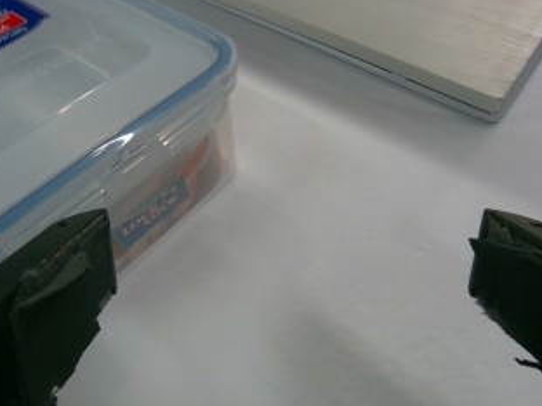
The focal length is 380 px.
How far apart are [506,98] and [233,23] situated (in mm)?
183

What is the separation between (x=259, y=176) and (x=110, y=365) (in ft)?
0.352

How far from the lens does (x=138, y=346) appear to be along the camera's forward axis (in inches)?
5.67

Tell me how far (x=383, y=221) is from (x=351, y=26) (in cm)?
13.6

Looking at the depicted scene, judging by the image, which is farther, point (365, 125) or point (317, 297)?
point (365, 125)

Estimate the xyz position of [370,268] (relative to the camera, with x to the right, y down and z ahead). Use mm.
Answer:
(43, 28, 163)

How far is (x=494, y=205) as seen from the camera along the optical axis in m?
0.180

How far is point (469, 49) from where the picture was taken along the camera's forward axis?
0.223 metres

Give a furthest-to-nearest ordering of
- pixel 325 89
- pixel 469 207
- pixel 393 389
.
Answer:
pixel 325 89, pixel 469 207, pixel 393 389

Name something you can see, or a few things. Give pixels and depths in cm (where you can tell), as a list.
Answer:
- pale brushed slab (414,45): 22.7 cm
- box (49,106)

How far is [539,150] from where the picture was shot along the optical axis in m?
0.197

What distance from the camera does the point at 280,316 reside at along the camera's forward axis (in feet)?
0.497

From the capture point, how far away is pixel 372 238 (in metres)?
0.172

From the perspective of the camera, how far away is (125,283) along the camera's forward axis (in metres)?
0.159

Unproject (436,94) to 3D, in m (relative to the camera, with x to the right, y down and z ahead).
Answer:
(0.095, -0.062, 0.218)

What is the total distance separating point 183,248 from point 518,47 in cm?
22.0

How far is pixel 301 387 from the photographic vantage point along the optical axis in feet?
0.447

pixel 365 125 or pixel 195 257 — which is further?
pixel 365 125
